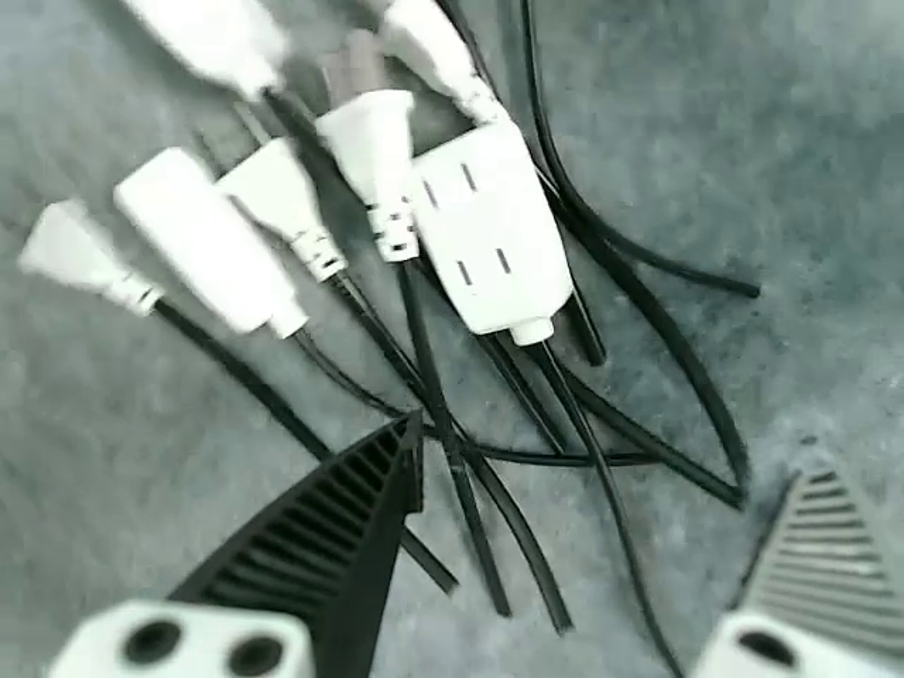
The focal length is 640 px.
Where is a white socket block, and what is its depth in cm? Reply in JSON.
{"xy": [488, 232], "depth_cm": 17.3}
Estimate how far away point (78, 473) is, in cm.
22.6
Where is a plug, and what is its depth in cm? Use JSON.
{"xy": [171, 198], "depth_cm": 18.4}
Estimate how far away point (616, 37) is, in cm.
16.9
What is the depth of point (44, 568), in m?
0.238
